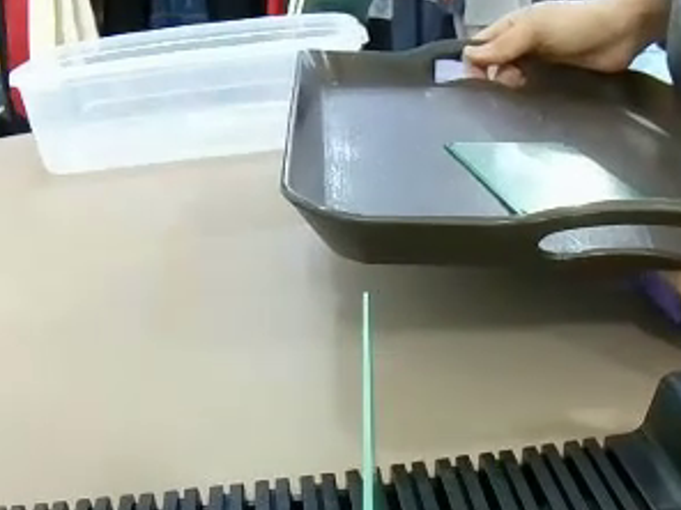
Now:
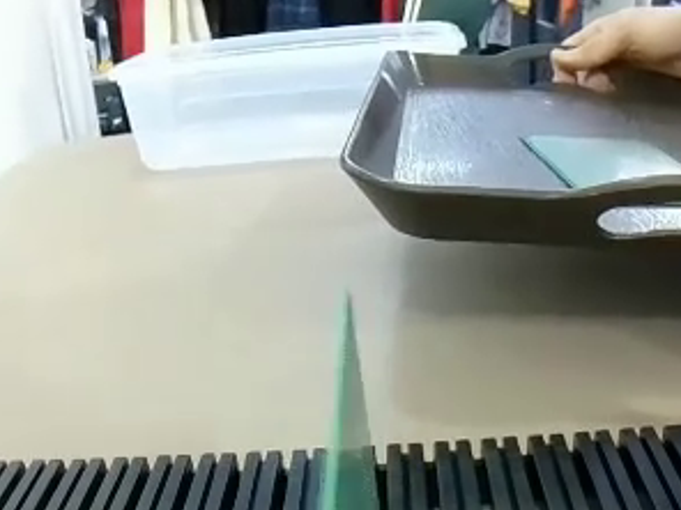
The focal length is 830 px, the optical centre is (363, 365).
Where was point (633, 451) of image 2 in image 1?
[579, 463]
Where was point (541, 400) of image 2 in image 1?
[486, 414]
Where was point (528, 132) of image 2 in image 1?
[450, 138]
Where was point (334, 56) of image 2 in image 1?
[235, 53]
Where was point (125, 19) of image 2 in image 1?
[9, 10]
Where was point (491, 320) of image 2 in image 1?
[419, 328]
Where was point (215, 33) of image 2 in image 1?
[100, 21]
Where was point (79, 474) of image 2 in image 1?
out of view
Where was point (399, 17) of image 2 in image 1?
out of view
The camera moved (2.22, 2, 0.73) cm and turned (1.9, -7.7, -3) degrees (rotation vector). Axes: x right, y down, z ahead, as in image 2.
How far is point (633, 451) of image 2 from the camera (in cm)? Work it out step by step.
Match in image 1: (579, 463)
Lens distortion: too large to triangulate
Depth by eye ~ 26.4 cm
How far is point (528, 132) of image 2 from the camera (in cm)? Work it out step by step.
Match in image 1: (450, 138)
Lens distortion: too large to triangulate
Depth by eye ~ 50.5 cm
